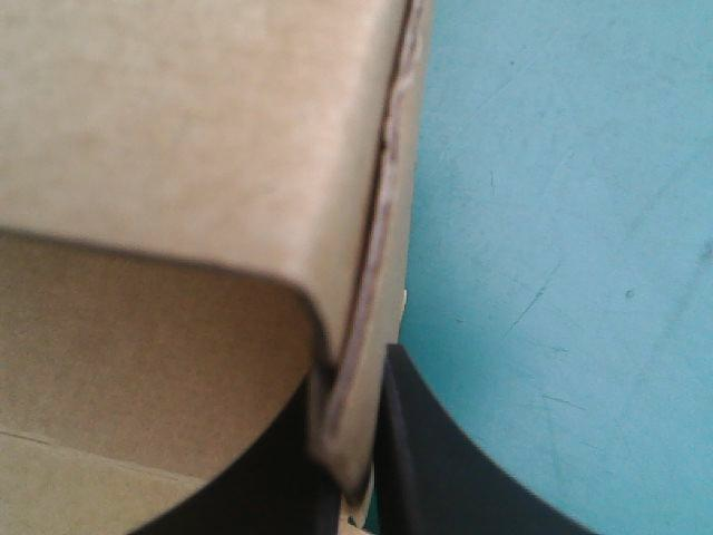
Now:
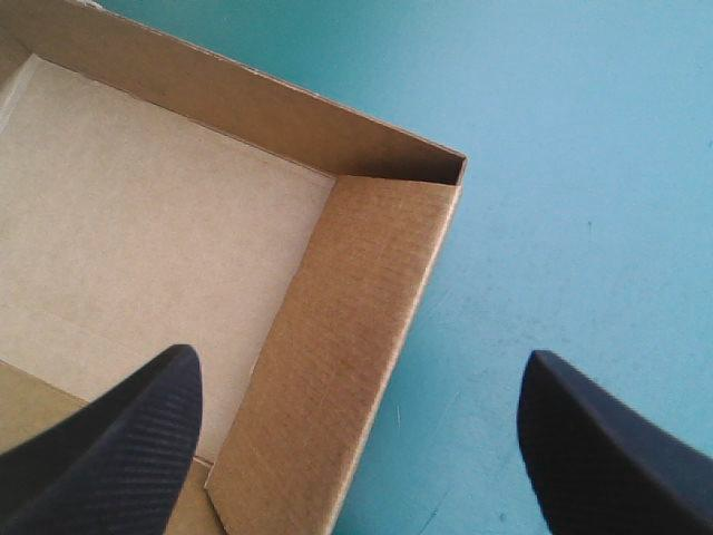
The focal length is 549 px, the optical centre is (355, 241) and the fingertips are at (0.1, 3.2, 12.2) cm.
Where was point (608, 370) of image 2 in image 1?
out of view
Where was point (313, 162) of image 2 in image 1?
out of view
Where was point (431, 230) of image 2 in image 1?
out of view
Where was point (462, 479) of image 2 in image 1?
[577, 252]
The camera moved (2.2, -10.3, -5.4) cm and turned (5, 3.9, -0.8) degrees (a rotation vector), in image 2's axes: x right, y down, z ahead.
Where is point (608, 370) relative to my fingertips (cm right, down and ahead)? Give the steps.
Match in image 1: out of view, so can't triangulate
Estimated depth ~ 31.0 cm
Right of the camera = (x - centre x) * depth / focal length = (608 - 355) * 31.0 / 549 = 14.3 cm
Down from the camera = (y - centre y) * depth / focal length = (370 - 241) * 31.0 / 549 = 7.3 cm
Offset = (right, down, depth) - fingertips = (14.3, 7.3, 31.0) - (0.1, 3.2, 12.2) = (14.2, 4.1, 18.8) cm
Is that point where the fingertips would close? no
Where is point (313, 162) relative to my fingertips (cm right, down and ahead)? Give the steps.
Match in image 1: out of view, so can't triangulate
Estimated depth ~ 32.4 cm
Right of the camera = (x - centre x) * depth / focal length = (313 - 355) * 32.4 / 549 = -2.5 cm
Down from the camera = (y - centre y) * depth / focal length = (162 - 241) * 32.4 / 549 = -4.7 cm
Offset = (right, down, depth) - fingertips = (-2.5, -4.7, 32.4) - (0.1, 3.2, 12.2) = (-2.6, -7.9, 20.2) cm
Is that point where the fingertips would close? no
